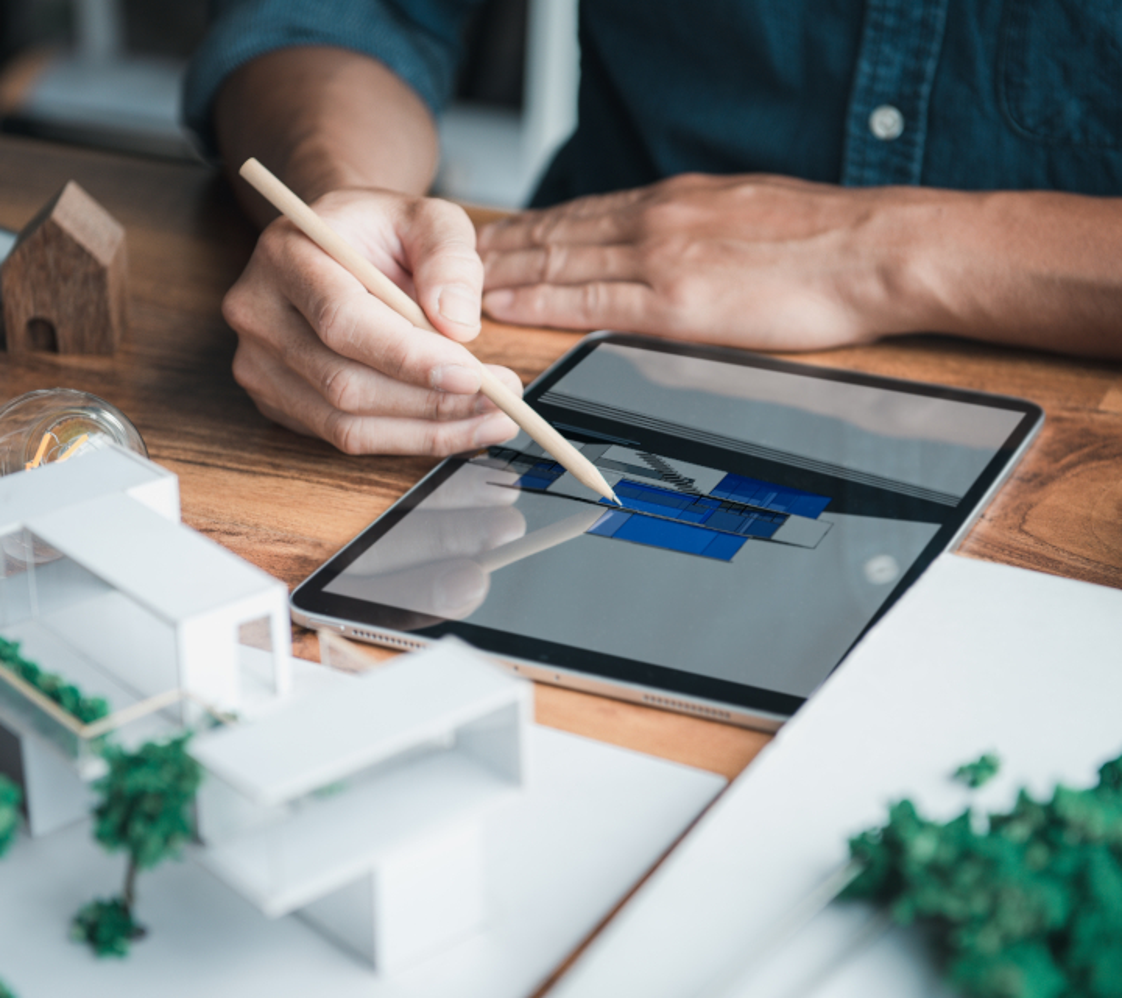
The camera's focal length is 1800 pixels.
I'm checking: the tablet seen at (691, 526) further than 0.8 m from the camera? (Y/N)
N
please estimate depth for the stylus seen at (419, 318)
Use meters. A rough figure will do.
Roughly 0.66 m
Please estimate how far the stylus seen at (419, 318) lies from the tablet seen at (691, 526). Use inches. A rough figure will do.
Roughly 5 in
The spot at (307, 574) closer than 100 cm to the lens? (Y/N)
Y
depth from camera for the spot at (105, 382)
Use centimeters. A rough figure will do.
Roughly 74 cm
